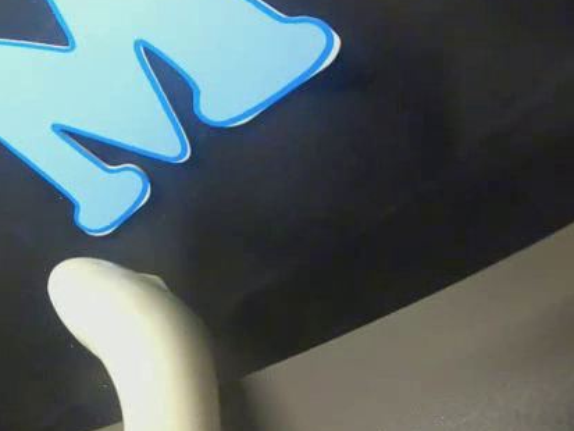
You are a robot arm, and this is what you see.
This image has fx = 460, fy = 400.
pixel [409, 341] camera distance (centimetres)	17.7
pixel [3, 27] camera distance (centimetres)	36.1
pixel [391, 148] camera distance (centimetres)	45.9
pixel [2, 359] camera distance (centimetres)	56.9
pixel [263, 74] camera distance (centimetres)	41.6
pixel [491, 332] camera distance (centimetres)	16.0
